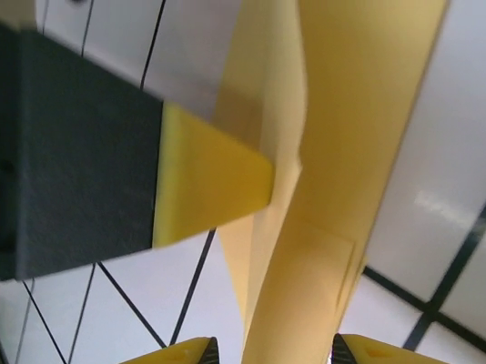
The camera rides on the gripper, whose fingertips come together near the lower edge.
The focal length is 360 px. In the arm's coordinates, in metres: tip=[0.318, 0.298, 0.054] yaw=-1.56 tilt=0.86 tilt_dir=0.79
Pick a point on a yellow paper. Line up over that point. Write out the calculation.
Yellow paper: at (366, 47)
Going straight down, the gripper lands at: (353, 328)
Gap right in the picture ~ 0.013 m
Gap up in the picture ~ 0.097 m
Picture right, in the arm's axes = (cos(yaw), sin(yaw)) = (cos(-1.56), sin(-1.56)) = (0.011, -1.000)
Picture up, in the arm's axes = (-sin(yaw), cos(yaw)) = (1.000, 0.011)
Move = gap right * picture right + gap up * picture up = 0.013 * (0.011, -1.000) + 0.097 * (1.000, 0.011) = (0.097, -0.012) m
New position = tip + move = (0.318, 0.298) + (0.097, -0.012) = (0.415, 0.286) m
Length of the move = sqrt(0.097**2 + (-0.012)**2) = 0.098 m
Lined up already (within 0.02 m)? 0.098 >= 0.02, so no
